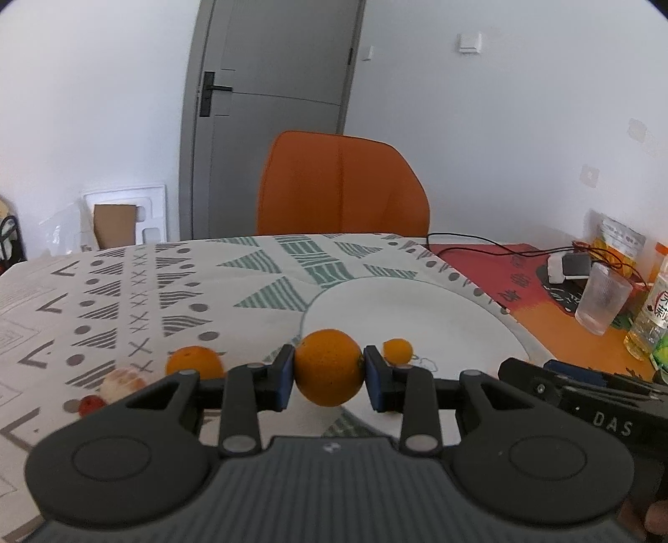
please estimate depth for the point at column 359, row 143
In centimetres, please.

78.0cm

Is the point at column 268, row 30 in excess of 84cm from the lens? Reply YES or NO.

YES

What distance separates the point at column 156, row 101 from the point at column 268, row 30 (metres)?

0.659m

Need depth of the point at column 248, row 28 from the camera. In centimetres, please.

112.0cm

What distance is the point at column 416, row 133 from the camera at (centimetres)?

114.1cm

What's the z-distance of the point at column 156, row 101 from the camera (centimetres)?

112.7cm

